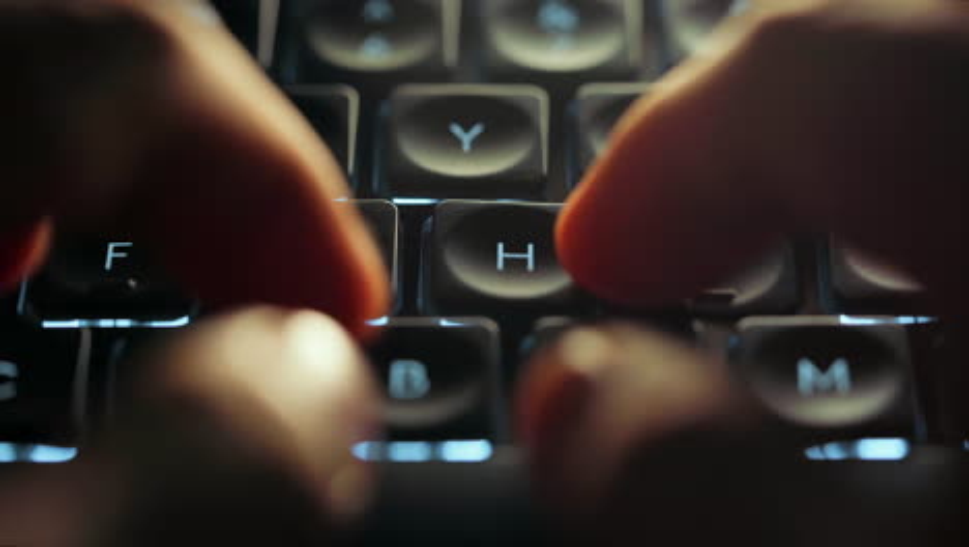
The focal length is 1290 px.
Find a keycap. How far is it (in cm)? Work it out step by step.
Location: (829, 373)
Opposite edges: (736, 349), (912, 396)
Size in the image = sqrt((912 - 736)**2 + (396 - 349)**2) = 182 px
Actual size ~ 1.7 cm
Distance from the camera = focal length * actual size / size in the image = 1290 * 1.7 / 182 = 12.0 cm
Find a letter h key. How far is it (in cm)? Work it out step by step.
Location: (495, 262)
Opposite edges: (425, 249), (570, 278)
Size in the image = sqrt((570 - 425)**2 + (278 - 249)**2) = 148 px
Actual size ~ 1.4 cm
Distance from the camera = focal length * actual size / size in the image = 1290 * 1.4 / 148 = 12.2 cm
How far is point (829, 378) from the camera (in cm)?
12.0
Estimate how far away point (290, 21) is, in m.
0.137
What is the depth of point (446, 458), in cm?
11.5
